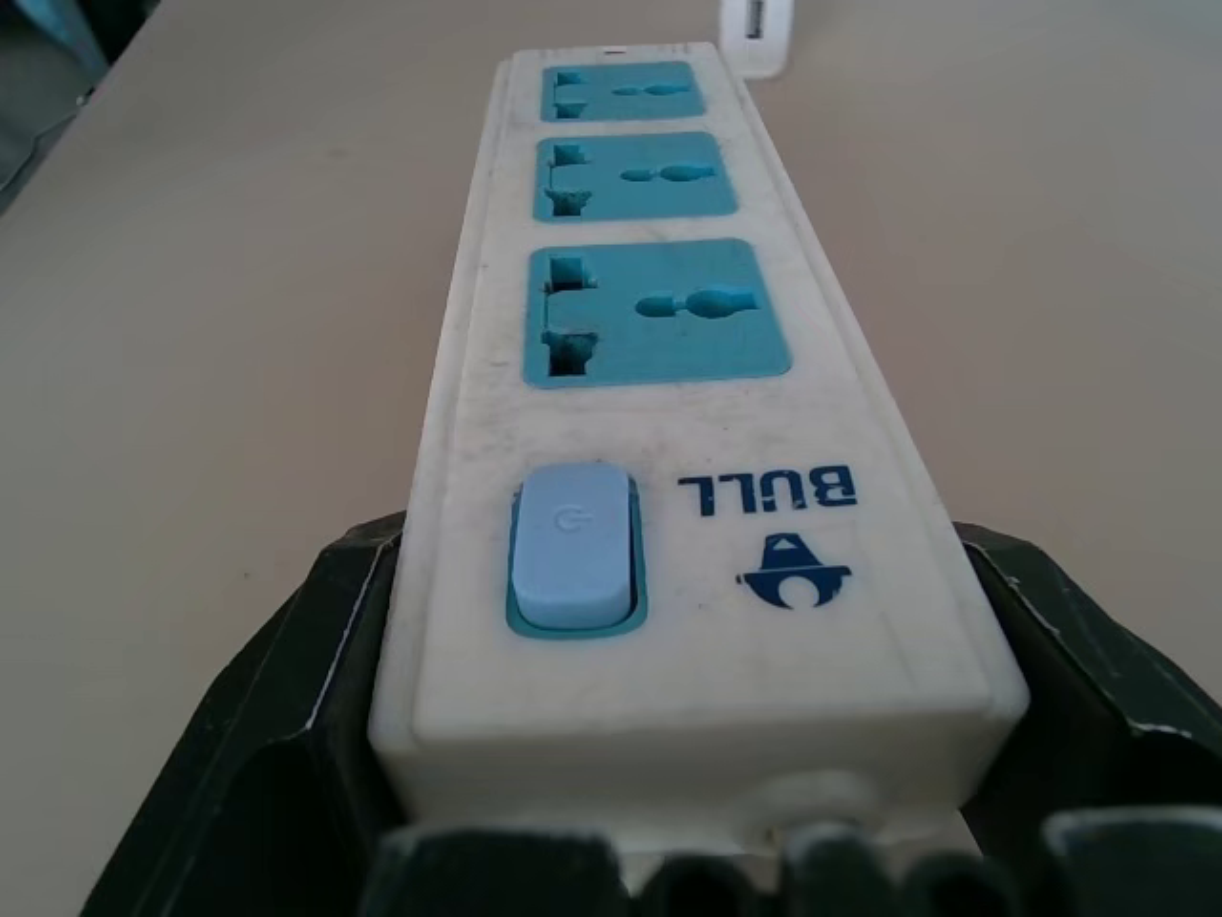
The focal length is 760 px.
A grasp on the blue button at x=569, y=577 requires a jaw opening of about 0.4 inches.
